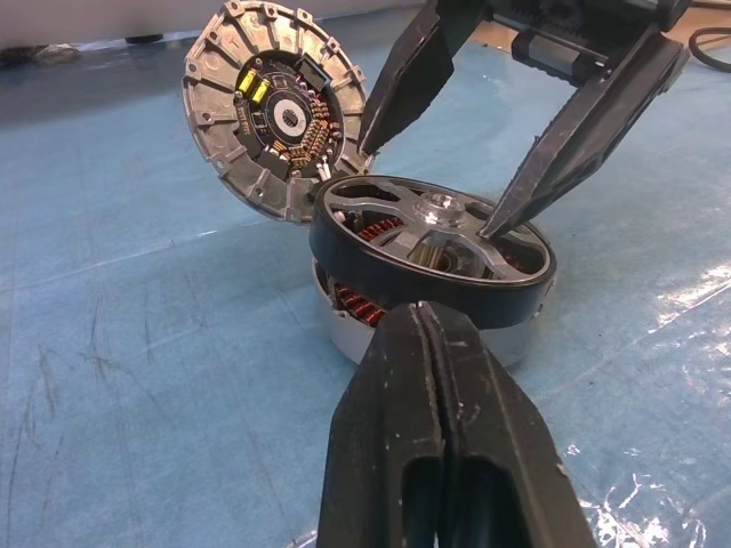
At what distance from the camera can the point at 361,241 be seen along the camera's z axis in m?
0.13

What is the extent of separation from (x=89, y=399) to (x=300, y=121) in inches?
5.70

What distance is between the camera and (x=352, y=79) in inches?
8.40

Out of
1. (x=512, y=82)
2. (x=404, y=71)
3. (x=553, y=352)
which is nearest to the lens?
(x=404, y=71)

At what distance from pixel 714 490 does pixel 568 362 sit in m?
0.06

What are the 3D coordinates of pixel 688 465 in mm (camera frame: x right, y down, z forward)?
(104, 63, 146)

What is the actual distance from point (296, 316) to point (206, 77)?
104 mm

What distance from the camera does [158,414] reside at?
0.548 feet

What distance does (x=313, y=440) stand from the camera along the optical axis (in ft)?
0.52

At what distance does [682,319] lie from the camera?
19.3 centimetres

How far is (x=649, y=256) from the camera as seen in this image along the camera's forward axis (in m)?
0.23

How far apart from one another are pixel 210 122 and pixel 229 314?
8.5 cm

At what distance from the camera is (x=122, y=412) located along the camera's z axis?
168 millimetres

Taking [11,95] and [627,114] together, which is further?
[11,95]

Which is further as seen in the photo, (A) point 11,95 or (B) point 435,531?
(A) point 11,95

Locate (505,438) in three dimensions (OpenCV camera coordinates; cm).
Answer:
(1.8, 2.2, 6.0)

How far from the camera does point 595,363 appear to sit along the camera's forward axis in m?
0.18
